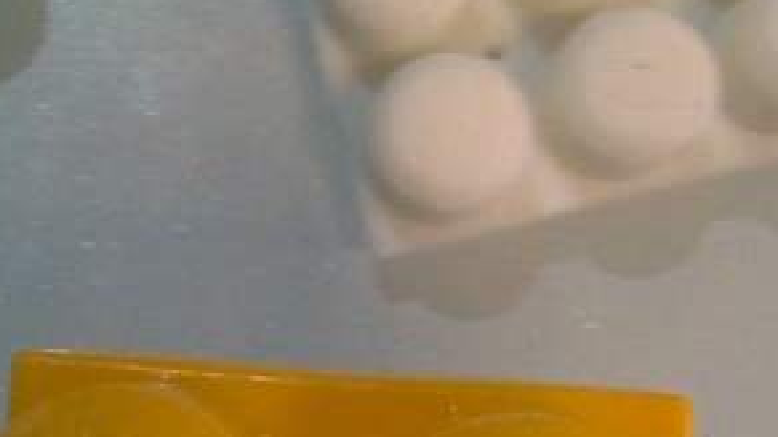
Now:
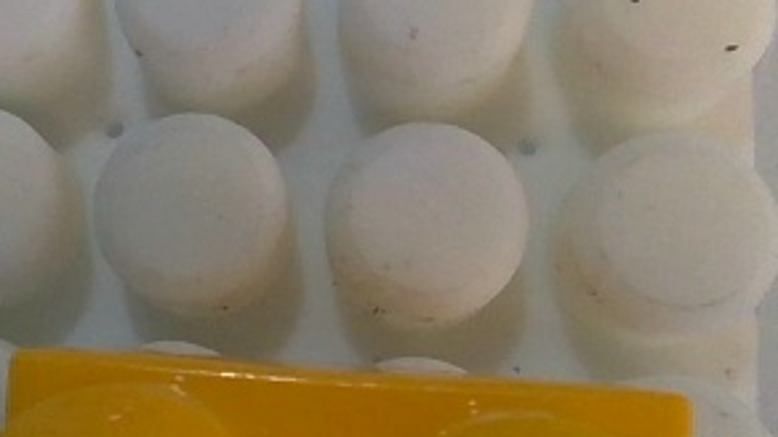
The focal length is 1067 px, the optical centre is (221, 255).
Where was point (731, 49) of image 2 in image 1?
out of view
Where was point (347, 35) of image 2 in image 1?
out of view
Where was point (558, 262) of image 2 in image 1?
out of view
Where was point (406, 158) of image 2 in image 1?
out of view
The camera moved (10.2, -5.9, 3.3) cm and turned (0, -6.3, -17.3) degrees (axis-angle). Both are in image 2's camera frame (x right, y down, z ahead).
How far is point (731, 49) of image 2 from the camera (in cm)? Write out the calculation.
Same point in image 1: out of view, so can't triangulate
Estimated depth: about 13.7 cm
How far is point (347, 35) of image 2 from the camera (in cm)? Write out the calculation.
Same point in image 1: out of view, so can't triangulate
Estimated depth: about 14.7 cm
